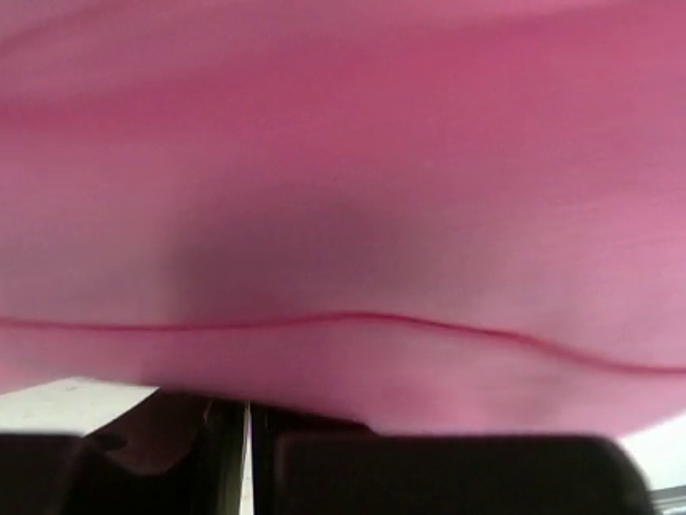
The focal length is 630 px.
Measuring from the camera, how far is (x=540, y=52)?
94 mm

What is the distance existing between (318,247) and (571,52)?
0.052 metres

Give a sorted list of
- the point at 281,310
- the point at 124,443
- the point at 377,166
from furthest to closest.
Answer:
the point at 281,310 > the point at 377,166 > the point at 124,443

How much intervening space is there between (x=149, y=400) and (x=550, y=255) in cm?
8.5

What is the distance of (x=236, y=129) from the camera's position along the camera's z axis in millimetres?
94

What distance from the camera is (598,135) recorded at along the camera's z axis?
0.361 ft

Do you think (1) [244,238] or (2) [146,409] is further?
(1) [244,238]

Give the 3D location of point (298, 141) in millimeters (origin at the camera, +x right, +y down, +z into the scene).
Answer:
(-7, -18, 98)

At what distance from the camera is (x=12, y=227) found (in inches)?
3.92

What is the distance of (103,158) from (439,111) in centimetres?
5.2

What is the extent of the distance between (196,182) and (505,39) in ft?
0.167

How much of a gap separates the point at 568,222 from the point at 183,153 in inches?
2.95

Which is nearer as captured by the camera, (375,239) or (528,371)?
(375,239)

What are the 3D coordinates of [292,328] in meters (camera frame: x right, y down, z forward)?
(-0.011, 0.015, 0.134)

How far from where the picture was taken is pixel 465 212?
0.118 metres

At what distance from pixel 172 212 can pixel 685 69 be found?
0.085 m

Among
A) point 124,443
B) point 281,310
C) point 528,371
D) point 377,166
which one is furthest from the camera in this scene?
point 528,371

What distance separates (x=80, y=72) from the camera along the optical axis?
82 mm

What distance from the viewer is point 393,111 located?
0.097m

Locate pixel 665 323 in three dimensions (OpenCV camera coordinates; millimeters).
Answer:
(79, 16, 162)

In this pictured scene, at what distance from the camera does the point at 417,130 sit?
0.101m

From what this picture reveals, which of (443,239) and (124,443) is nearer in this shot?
(124,443)

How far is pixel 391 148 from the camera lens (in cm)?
10.2
